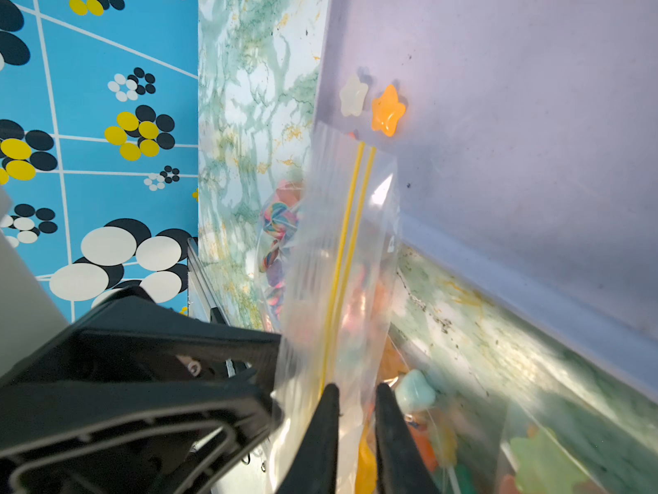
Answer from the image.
Could you estimate how far point column 139, row 224 is from the camera? Answer in cm. Just the number.

55.8

Could you estimate how far point column 534, row 267 is from the camera? Answer in cm. Just the number.

9.7

Could you estimate how far point column 511, row 48 is from the camera? Answer in cm. Just the number.

9.5

Could you estimate how far point column 483, row 393 is from the camera? Answer in cm. Just the number.

12.1

Could you estimate how far point column 126, row 143 is from the camera? Answer in cm. Just the number.

49.1

